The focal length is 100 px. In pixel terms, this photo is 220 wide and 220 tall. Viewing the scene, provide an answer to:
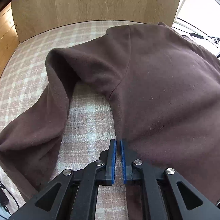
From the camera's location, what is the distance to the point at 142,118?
137mm

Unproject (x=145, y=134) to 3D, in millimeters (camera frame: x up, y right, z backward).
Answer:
(-32, 46, -128)

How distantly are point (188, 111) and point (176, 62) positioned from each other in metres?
0.104

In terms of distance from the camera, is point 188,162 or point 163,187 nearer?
point 163,187

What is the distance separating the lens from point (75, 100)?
0.171 m

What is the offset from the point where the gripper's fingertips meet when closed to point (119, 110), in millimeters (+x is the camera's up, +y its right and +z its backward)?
(39, 4, -20)

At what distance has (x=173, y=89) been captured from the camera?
0.141 m

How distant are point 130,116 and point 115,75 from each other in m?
0.068

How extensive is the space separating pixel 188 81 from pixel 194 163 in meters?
0.137

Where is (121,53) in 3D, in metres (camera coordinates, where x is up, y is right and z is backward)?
(0.103, 0.020, -0.169)

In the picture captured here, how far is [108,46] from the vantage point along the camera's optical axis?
0.171 meters

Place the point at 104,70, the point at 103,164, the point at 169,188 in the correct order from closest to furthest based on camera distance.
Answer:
the point at 169,188 → the point at 103,164 → the point at 104,70

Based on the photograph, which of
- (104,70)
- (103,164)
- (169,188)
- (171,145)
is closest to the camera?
(169,188)

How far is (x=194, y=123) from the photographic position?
0.118m

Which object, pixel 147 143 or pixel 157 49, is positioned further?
pixel 157 49

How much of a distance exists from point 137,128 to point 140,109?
2.8cm

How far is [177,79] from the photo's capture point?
146 mm

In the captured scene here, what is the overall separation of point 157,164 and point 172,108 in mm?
81

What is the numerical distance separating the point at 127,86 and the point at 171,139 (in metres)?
0.102

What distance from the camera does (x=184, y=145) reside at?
10.9 cm

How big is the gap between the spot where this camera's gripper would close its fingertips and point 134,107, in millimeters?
52

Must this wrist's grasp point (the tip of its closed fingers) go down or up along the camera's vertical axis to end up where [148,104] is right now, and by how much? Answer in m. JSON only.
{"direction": "up", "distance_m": 0.047}

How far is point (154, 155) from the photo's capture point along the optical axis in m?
0.114

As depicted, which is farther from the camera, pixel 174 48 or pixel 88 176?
pixel 174 48

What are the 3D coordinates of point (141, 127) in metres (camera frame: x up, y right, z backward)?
(-0.023, 0.042, -0.132)

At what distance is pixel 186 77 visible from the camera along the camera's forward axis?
145 mm

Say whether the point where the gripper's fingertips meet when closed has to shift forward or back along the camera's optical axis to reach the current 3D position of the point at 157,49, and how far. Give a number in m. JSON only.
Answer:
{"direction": "forward", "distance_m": 0.046}
